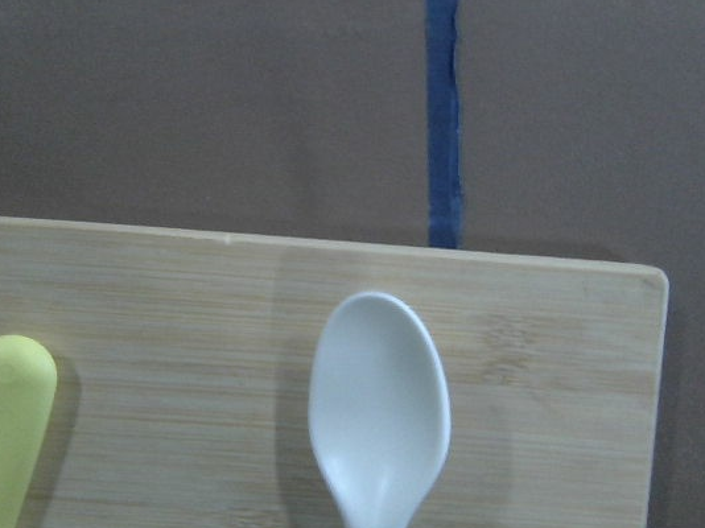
**Distance from the spot at (x=186, y=34) to the spot at (x=570, y=347)?
A. 2.6 inches
B. 11.4 inches
C. 1.2 inches
D. 5.4 inches**
D

**How far does the spot at (x=321, y=94) sit from the spot at (x=156, y=342)?
A. 3.3 inches
B. 5.5 inches**
A

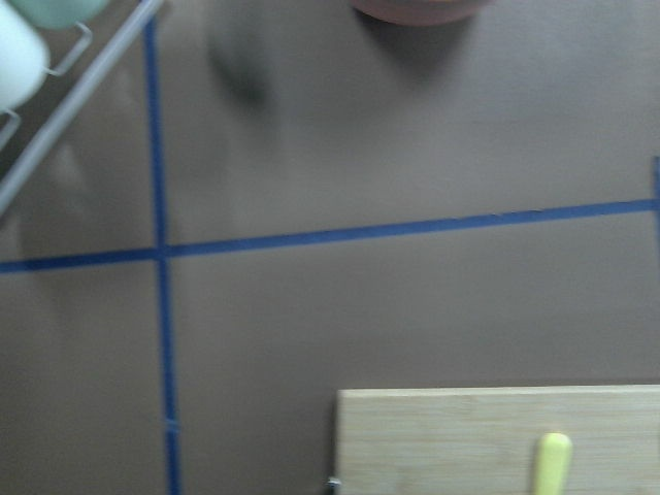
**Distance from the spot at (x=53, y=305) to the spot at (x=308, y=480)?
A. 17.1 inches
B. 9.6 inches**
B

**How far does the spot at (x=13, y=157) sit from the spot at (x=367, y=436)?
A. 30.4 inches
B. 6.4 inches
C. 14.0 inches**
C

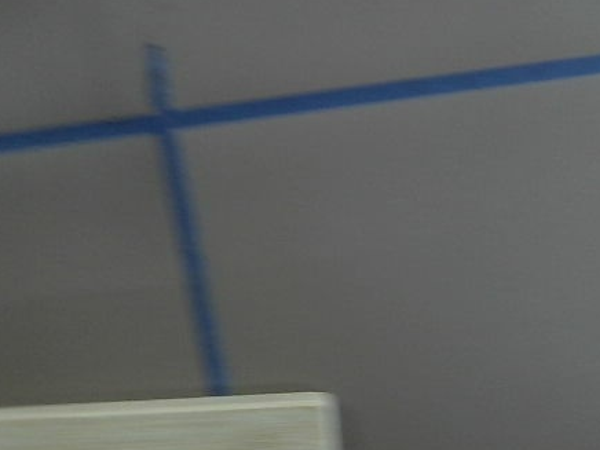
**Distance from the spot at (x=117, y=22) to the spot at (x=468, y=10)?
A. 12.5 inches
B. 7.4 inches**
B

**How far does the spot at (x=169, y=270) sit from the spot at (x=3, y=180)?
A. 2.8 inches
B. 4.0 inches**
B

